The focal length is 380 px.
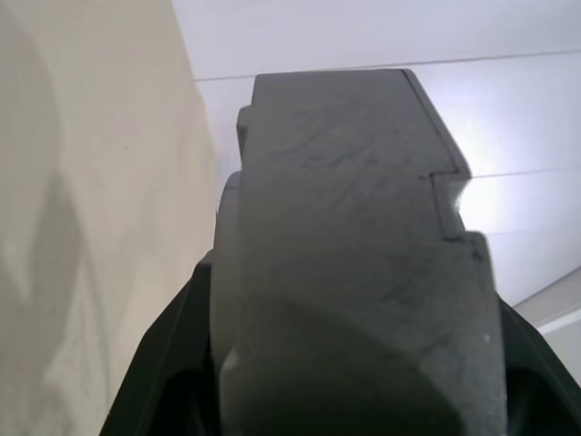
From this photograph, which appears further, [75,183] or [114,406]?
[75,183]

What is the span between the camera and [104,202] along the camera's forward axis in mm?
258

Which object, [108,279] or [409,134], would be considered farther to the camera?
[108,279]

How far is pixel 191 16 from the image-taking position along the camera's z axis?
0.564 meters

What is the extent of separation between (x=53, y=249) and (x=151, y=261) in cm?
15.1

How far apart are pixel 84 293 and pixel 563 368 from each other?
0.744 feet

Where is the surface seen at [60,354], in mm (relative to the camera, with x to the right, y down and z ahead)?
(-115, 68, 188)

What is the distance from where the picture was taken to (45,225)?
0.188 meters

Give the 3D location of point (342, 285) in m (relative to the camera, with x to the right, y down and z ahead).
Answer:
(0.008, 0.010, 0.059)

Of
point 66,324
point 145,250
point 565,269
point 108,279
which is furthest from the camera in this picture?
point 565,269

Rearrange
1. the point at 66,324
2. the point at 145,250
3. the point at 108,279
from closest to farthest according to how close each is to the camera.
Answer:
1. the point at 66,324
2. the point at 108,279
3. the point at 145,250

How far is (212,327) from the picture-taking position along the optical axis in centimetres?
6.5

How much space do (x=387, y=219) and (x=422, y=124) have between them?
0.024 meters

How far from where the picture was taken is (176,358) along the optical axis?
0.214 feet

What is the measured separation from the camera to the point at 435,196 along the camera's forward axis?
2.51 inches

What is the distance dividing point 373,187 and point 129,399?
0.053 meters

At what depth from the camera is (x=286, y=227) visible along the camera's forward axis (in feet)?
0.204

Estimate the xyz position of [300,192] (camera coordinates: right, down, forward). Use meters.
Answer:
(0.002, -0.004, 0.065)

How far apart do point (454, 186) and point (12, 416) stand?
18.6cm

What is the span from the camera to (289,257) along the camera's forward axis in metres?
0.060

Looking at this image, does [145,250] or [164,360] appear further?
[145,250]

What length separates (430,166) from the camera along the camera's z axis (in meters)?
0.067

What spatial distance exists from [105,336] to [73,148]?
0.385 ft
